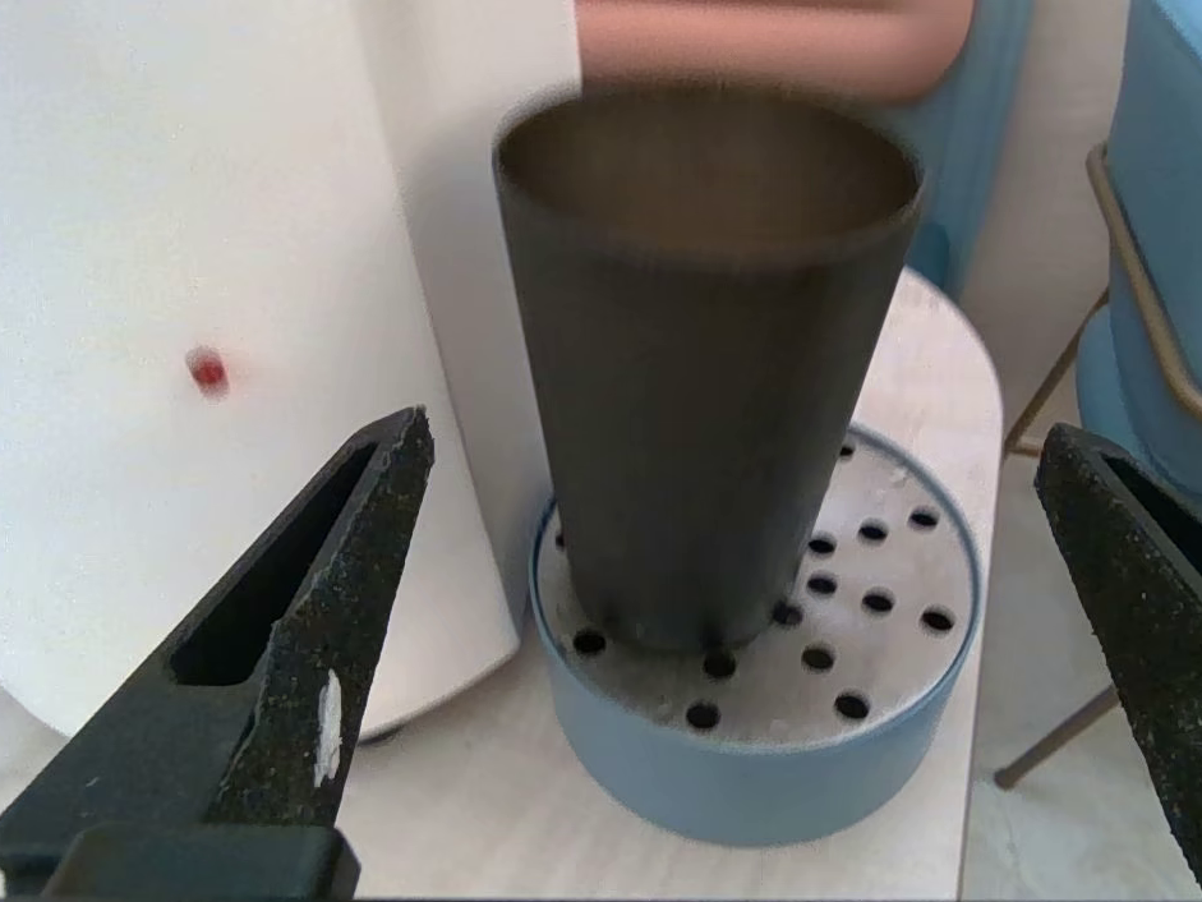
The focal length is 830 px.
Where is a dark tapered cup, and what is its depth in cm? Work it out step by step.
Position in the image: (712, 202)
Opposite edges: (695, 85), (775, 603)
Span in the image = sqrt((775 - 695)**2 + (603 - 85)**2) = 524 px
Physical span ~ 11.8 cm
Depth = focal length * physical span / span in the image = 830 * 11.8 / 524 = 18.7 cm
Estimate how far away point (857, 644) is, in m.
0.209
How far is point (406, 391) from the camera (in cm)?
17.2
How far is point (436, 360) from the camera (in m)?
0.174
